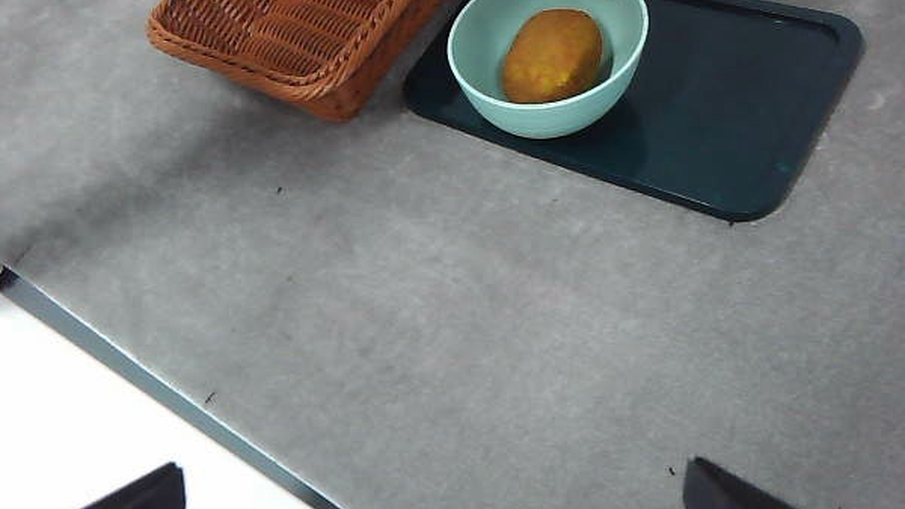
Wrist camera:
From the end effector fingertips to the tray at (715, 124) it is 37 cm.
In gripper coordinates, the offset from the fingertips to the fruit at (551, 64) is 7 cm right, 7 cm up and 34 cm forward.
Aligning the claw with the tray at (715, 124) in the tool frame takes 17 cm right and 3 cm up.
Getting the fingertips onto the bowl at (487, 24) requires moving 4 cm right, 9 cm up and 38 cm forward.
